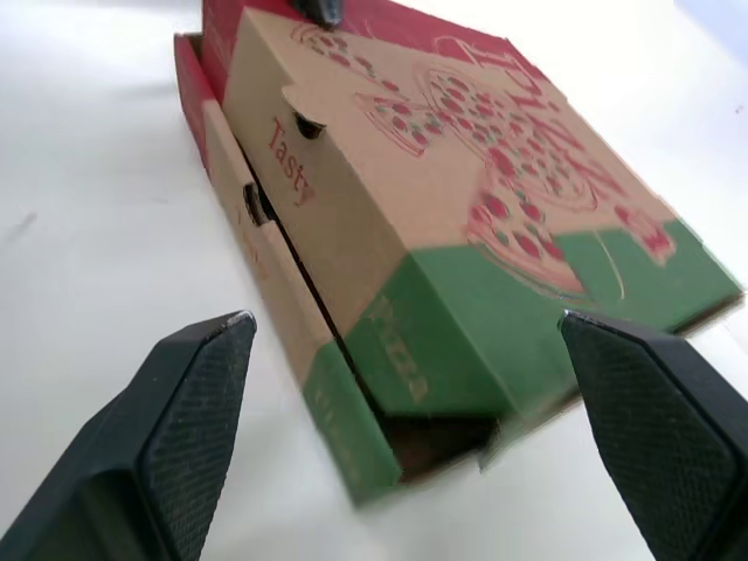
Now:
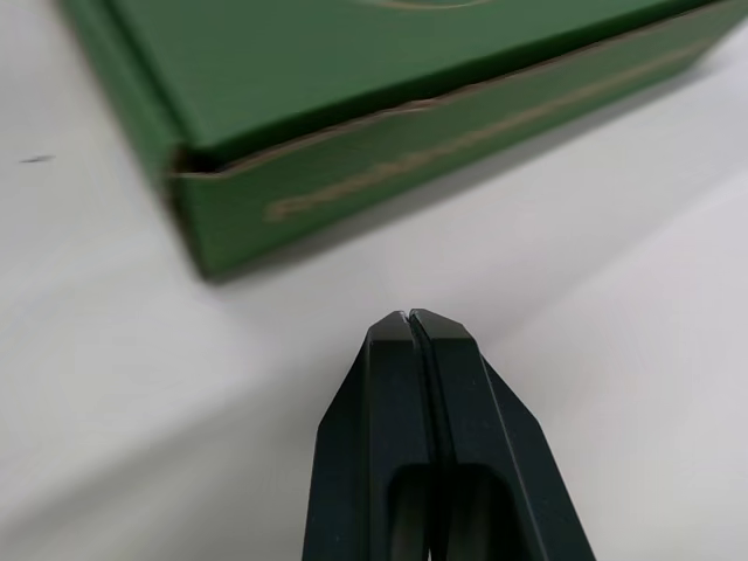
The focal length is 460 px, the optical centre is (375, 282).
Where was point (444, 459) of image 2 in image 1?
on the gripper
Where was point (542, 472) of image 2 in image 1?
on the gripper
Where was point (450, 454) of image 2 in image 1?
on the gripper
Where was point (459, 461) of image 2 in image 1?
on the gripper
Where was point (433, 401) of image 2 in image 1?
on the gripper
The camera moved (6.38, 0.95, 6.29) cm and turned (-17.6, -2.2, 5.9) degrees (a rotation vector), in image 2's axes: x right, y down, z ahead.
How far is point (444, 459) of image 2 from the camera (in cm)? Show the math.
Match in image 1: it moves with the camera, so can't triangulate
Depth ≈ 5.9 cm
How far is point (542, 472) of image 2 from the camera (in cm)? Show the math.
Match in image 1: it moves with the camera, so can't triangulate
Depth ≈ 6.0 cm
